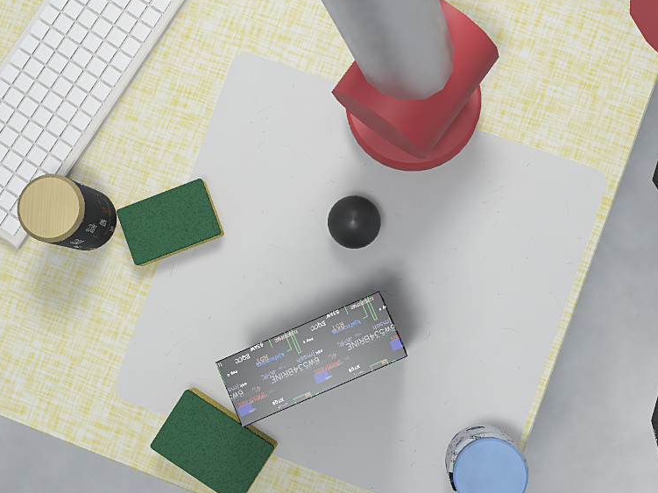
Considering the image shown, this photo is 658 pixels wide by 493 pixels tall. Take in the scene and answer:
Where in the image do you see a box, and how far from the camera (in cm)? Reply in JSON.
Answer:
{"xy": [311, 359], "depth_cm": 87.3}

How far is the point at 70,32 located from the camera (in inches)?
43.29

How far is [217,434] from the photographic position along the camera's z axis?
40.74 inches

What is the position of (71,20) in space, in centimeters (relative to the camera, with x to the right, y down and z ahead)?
(-27.6, -24.2, 110.1)

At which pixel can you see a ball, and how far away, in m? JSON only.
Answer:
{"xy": [354, 221], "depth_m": 1.025}

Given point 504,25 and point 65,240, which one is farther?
point 504,25

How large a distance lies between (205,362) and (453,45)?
422 millimetres

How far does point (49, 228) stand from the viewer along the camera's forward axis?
3.209 ft

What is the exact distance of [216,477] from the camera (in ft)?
3.385

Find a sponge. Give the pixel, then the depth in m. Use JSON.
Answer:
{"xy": [170, 222], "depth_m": 1.067}

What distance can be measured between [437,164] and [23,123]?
17.37 inches

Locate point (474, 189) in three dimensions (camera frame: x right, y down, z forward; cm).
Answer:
(15.2, -5.9, 107.4)

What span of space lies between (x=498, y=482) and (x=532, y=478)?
784 mm

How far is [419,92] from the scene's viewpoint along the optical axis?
2.880 ft

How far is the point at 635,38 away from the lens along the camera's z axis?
107.6 centimetres

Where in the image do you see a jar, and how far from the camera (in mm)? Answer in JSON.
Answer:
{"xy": [486, 466], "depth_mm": 949}

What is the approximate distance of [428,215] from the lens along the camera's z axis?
1.076 m

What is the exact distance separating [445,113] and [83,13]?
1.414 feet

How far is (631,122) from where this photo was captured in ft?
3.512
